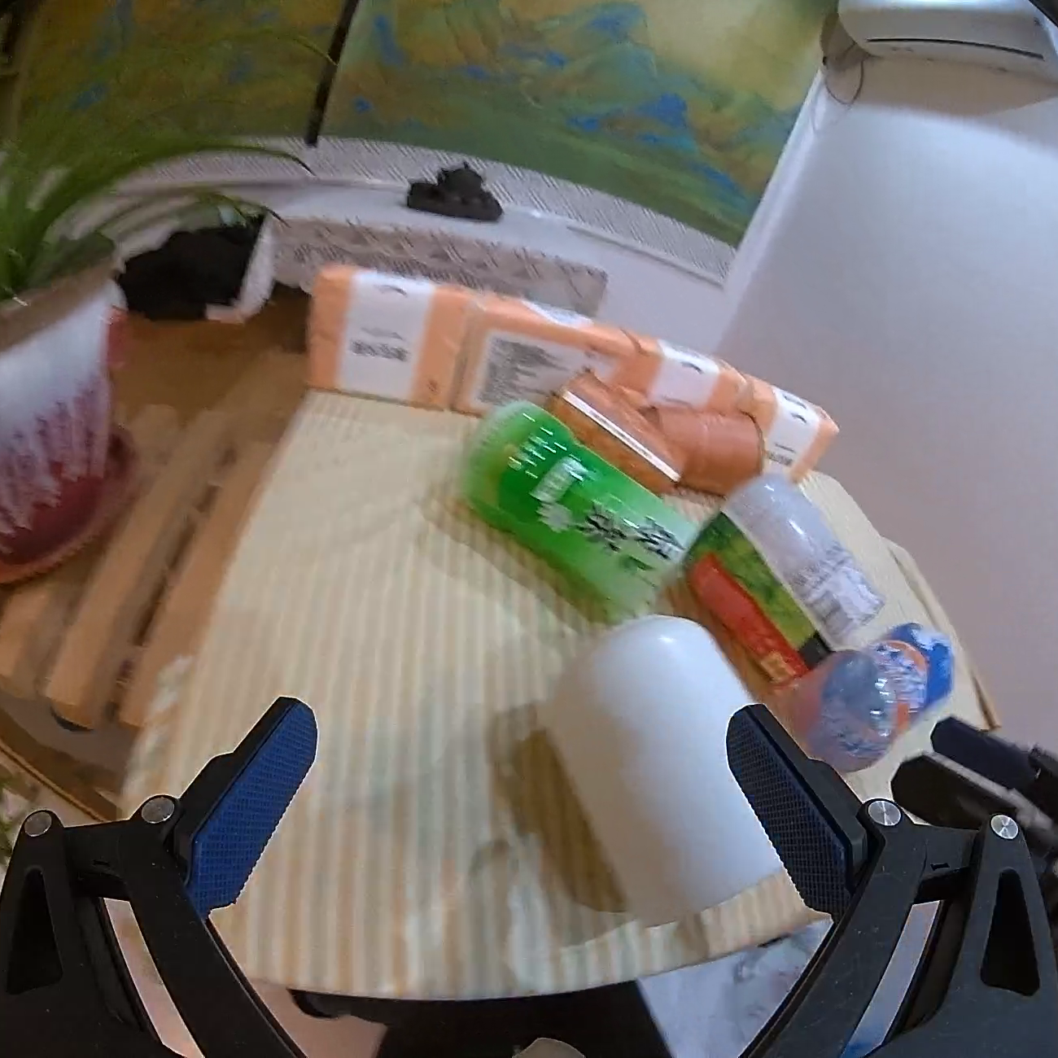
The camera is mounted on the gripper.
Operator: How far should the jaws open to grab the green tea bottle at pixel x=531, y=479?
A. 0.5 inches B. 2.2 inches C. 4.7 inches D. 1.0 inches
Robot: B.
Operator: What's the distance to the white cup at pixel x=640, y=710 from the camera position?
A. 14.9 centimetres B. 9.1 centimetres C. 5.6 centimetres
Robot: A.
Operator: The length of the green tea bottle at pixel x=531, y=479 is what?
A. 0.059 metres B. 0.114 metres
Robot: B.
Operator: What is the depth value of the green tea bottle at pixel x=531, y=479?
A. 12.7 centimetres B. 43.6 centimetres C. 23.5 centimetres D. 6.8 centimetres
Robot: C.
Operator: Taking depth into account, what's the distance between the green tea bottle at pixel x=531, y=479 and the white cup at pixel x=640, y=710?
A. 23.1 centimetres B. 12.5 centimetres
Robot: B.
